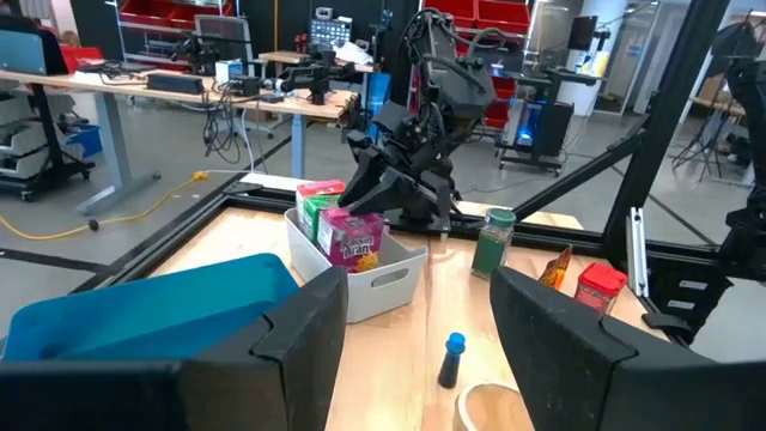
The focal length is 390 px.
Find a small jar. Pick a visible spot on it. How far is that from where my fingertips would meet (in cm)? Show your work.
Where the fingertips would meet: pixel (422, 287), depth ≈ 11.0 cm
Small jar: pixel (496, 234), depth ≈ 57.5 cm
Forward = object depth − fingertip depth = 57.5 − 11.0 = 46.5 cm
Right of the fingertips ≈ 15.3 cm
Down from the fingertips ≈ 0.3 cm
Straight-line distance = √(forward² + right² + down²) = √(46.5² + 15.3² + 0.3²) = 49.0 cm
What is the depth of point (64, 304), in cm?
38.6
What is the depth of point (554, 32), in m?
4.125
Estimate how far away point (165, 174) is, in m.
2.982
